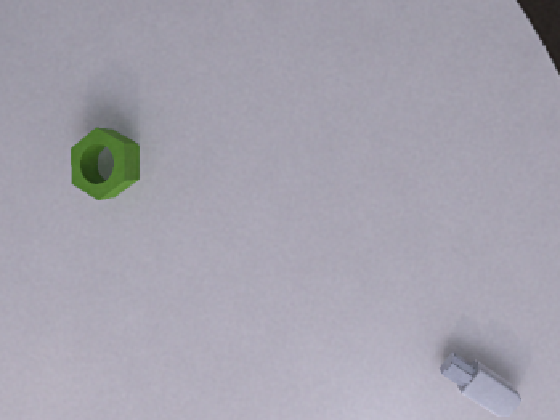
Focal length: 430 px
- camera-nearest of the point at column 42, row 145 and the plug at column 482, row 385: the plug at column 482, row 385
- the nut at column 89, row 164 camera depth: 0.211 m
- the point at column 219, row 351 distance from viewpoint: 0.221 m
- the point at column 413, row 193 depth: 0.198 m
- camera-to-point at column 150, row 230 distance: 0.219 m
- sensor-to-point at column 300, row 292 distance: 0.211 m
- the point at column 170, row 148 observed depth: 0.213 m
